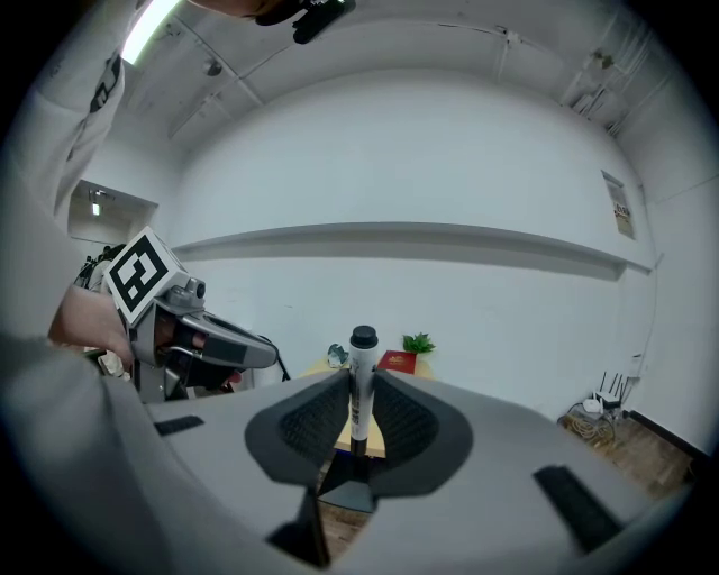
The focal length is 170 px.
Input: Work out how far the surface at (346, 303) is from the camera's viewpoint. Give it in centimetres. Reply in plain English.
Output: The distance from the camera to the surface at (346, 303) is 105 centimetres.
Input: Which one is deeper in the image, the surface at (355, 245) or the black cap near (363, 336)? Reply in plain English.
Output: Measured from the camera, the farther of the black cap near (363, 336) and the surface at (355, 245) is the surface at (355, 245).
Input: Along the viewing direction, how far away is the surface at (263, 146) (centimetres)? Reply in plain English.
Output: The camera is separated from the surface at (263, 146) by 103 centimetres.
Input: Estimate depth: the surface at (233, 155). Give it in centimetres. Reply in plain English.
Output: Looking through the camera, the surface at (233, 155) is about 113 centimetres away.
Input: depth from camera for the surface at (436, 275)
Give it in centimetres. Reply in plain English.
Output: From the viewpoint of this photo, the surface at (436, 275) is 92 centimetres away.
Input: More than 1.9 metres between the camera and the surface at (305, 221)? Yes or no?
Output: No
